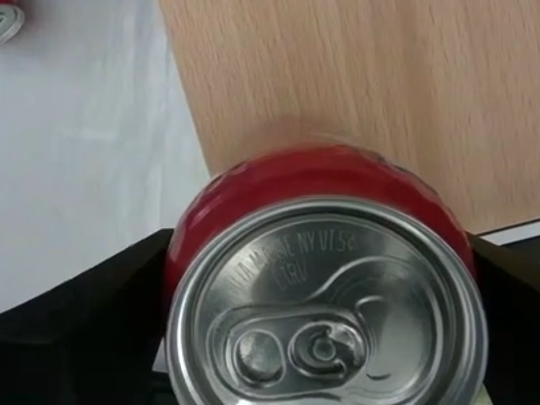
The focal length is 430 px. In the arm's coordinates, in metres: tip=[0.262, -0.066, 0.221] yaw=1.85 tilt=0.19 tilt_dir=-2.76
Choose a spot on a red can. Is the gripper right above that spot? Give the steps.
Red can: at (325, 280)
Going straight down, the gripper lands at: (303, 246)
Error right in the image ~ 0.002 m
Error up in the image ~ 0.006 m (as if seen from straight overhead; perspective puts the point's pixel below the landing spot)
Image right, in the arm's axes = (cos(yaw), sin(yaw)) = (cos(1.85), sin(1.85)) = (-0.276, 0.961)
Image up, in the arm's axes = (-sin(yaw), cos(yaw)) = (-0.961, -0.276)
Move = error right * image right + error up * image up = 0.002 * (-0.276, 0.961) + 0.006 * (-0.961, -0.276) = (-0.006, 0.000) m
New position = tip + move = (0.262, -0.066) + (-0.006, 0.000) = (0.256, -0.066) m
Length of the move = sqrt((-0.006)**2 + 0.000**2) = 0.006 m
Lined up (within 0.02 m)? 0.006 < 0.02, so yes
